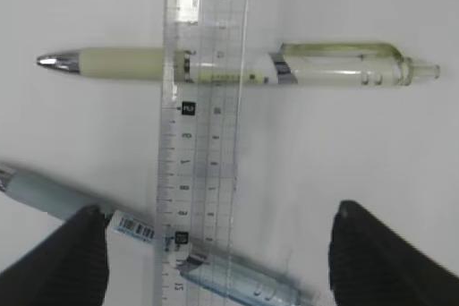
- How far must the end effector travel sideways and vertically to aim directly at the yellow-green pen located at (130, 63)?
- left by 31 millimeters, up by 27 millimeters
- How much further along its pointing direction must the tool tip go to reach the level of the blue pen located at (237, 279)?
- 35 millimeters
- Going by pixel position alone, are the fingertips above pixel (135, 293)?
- yes
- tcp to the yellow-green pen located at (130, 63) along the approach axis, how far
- 57 millimeters
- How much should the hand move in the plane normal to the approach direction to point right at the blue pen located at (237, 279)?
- right by 9 millimeters, down by 57 millimeters
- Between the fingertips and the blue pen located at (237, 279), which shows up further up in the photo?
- the fingertips
